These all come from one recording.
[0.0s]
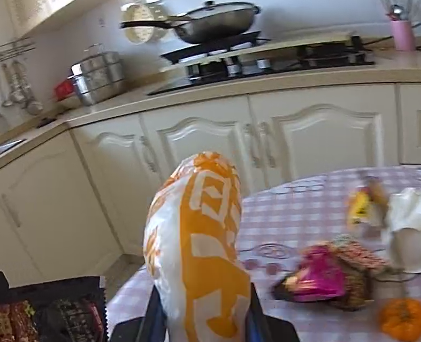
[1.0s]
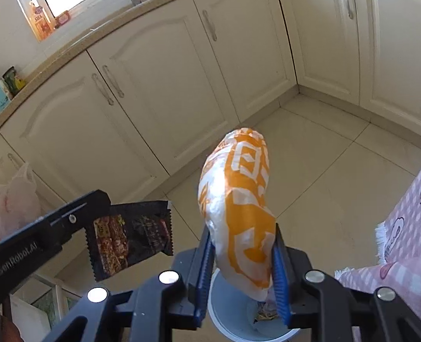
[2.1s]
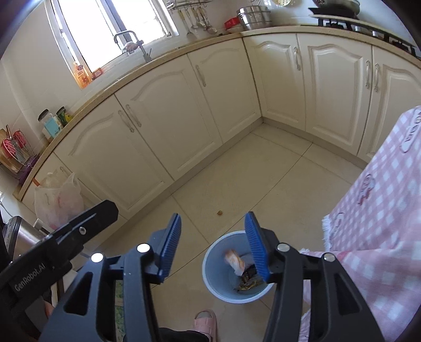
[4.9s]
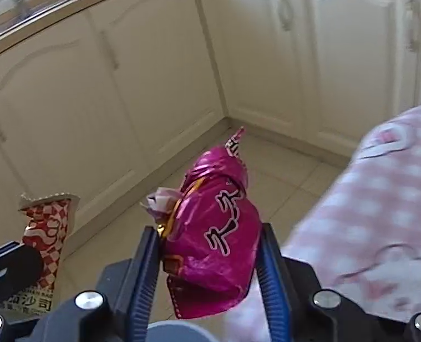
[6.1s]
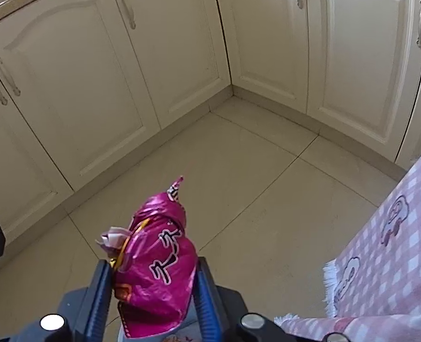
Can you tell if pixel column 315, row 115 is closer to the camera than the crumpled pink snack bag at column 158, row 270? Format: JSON {"estimate": false}
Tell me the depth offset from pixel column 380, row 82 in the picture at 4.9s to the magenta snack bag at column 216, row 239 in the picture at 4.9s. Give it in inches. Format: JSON {"estimate_in": -30.3}
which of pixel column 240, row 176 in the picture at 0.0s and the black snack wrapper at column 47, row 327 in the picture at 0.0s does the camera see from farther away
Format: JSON {"estimate": "pixel column 240, row 176 in the picture at 0.0s"}
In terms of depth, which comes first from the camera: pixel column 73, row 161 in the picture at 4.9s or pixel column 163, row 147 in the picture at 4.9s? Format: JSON {"estimate": "pixel column 73, row 161 in the picture at 4.9s"}
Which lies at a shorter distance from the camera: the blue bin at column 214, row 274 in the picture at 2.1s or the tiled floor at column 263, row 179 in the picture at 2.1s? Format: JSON {"estimate": "blue bin"}
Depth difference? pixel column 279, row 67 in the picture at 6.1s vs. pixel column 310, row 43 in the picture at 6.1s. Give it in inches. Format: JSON {"estimate_in": 7.2}
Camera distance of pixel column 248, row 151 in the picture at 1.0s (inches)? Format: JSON {"estimate_in": 6.0}
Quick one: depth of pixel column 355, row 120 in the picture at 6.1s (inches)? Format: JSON {"estimate_in": 38.1}
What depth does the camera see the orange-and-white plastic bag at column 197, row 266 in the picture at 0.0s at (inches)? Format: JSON {"estimate_in": 4.0}
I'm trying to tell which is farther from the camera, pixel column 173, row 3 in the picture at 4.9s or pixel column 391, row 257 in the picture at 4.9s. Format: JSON {"estimate": "pixel column 173, row 3 in the picture at 4.9s"}
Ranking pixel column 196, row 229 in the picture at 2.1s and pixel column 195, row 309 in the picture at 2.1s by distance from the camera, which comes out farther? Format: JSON {"estimate": "pixel column 196, row 229 in the picture at 2.1s"}
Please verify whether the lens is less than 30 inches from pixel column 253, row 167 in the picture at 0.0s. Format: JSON {"estimate": false}
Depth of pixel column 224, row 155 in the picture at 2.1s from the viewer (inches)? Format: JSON {"estimate_in": 47.5}
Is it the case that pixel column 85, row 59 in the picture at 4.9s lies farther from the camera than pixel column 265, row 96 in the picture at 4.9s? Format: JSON {"estimate": false}
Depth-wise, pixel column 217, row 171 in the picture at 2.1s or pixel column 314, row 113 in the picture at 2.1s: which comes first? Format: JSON {"estimate": "pixel column 314, row 113 in the picture at 2.1s"}
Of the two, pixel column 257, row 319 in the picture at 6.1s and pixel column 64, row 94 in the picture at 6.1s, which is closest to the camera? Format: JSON {"estimate": "pixel column 257, row 319 in the picture at 6.1s"}
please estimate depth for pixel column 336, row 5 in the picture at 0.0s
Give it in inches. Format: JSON {"estimate_in": 45.6}
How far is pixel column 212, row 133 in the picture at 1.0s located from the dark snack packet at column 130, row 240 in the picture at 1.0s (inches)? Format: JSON {"estimate_in": 38.2}
